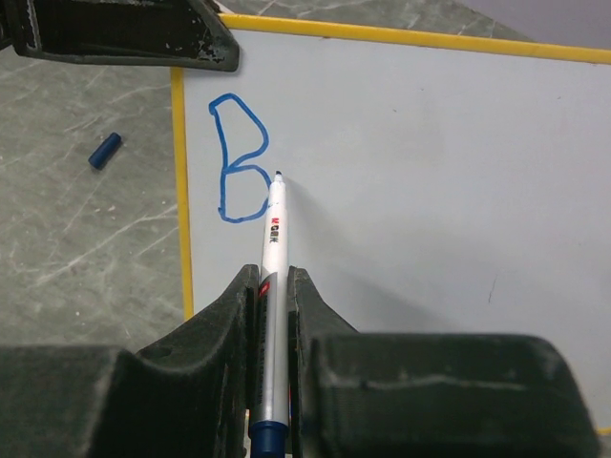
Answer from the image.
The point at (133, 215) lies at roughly 0.397 m from the camera.
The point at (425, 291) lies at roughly 0.266 m from the camera.
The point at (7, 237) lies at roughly 0.375 m from the camera.
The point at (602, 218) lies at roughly 0.243 m from the camera.
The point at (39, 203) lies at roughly 0.390 m from the camera.
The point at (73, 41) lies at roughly 0.165 m from the camera.
